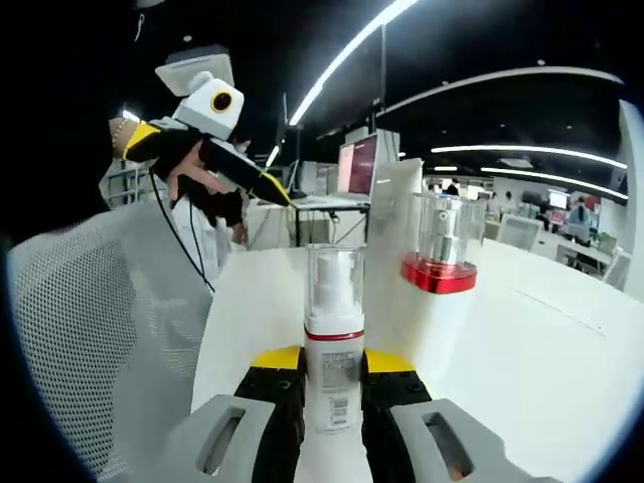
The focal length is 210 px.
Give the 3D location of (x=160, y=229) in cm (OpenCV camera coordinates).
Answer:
(-25.1, -3.0, 22.8)

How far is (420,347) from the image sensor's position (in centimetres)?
10.5

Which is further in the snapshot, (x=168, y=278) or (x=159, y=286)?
(x=168, y=278)

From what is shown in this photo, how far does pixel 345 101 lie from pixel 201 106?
673mm

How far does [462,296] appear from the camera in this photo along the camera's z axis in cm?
9.5

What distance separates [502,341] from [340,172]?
0.888 m

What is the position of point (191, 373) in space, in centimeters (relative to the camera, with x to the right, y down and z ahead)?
(-15.6, 13.3, 16.2)

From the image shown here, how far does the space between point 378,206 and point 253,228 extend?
6.101 ft

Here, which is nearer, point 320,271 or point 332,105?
point 320,271

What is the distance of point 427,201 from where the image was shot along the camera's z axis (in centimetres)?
10.4

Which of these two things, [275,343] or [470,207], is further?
[275,343]

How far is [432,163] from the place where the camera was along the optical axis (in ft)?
16.094

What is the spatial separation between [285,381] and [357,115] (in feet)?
2.415

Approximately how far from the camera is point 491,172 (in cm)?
417.9

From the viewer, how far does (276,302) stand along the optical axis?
1.021ft

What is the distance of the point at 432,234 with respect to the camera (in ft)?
0.337

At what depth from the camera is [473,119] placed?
2898 millimetres

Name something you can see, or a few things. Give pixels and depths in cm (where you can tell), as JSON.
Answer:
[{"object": "red band", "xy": [439, 277]}, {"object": "mesh chair", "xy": [102, 331]}, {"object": "tall white tube", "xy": [396, 232], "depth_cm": 13.3}]
